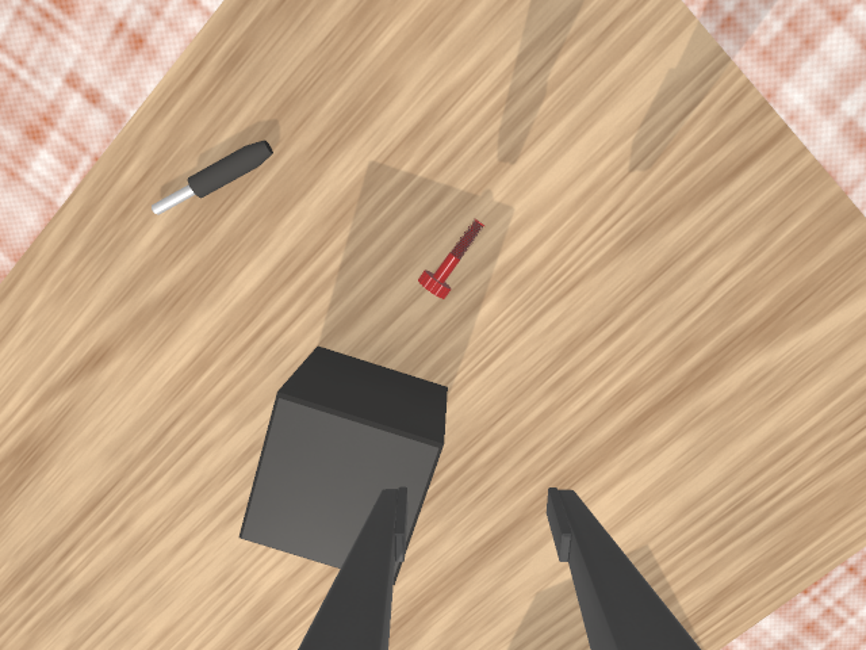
In the image from the wrist camera, what shift lines the gripper up on the plug (centimeters)? Roughly is fine.
Answer: left 9 / up 8
The spot at pixel <439, 373> — how far ahead of the fingertips along the approach axis (centimeters)? Roughly is fine. Just the number.
Answer: 7
The bolt: how do the jaws need to move on all three axes to get there (centimeters)? Roughly is fine.
Answer: left 1 / up 5 / forward 7
The block closer than 2 cm to the fingertips?
Answer: No.
depth of the plug
Measure in centimeters. Roughly is fine. Just the number.
Answer: 20
Going 3 cm along the direction the fingers point: short of the spot at pixel <579, 455> still?
Answer: Yes.
